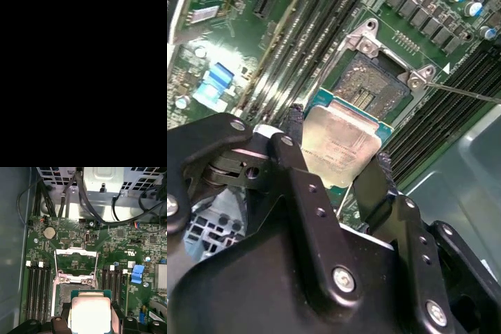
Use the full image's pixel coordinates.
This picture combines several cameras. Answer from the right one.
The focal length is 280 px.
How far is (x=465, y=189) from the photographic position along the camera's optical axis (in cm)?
21.6

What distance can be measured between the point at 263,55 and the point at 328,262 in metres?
0.177

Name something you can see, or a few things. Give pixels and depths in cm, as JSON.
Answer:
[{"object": "open socket", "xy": [373, 83], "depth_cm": 21.2}]

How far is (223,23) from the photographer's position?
0.186m

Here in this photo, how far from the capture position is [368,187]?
146mm

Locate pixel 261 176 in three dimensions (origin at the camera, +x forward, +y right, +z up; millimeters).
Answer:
(105, -28, -4)

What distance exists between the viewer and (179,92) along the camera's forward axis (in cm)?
20.9

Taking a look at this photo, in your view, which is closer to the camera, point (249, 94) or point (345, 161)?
point (345, 161)

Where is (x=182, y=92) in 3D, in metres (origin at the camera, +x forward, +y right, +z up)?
(0.209, -0.120, 0.059)

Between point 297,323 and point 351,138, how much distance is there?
0.331 feet

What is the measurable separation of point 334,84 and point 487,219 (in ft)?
0.465

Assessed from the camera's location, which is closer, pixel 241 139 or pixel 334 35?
pixel 241 139

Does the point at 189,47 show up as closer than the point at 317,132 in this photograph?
No

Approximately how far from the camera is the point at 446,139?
23.9 centimetres

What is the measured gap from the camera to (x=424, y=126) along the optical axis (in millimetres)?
232

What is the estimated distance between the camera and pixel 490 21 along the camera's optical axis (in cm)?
19.3

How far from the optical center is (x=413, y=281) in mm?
75

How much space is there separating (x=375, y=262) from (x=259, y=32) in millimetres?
176
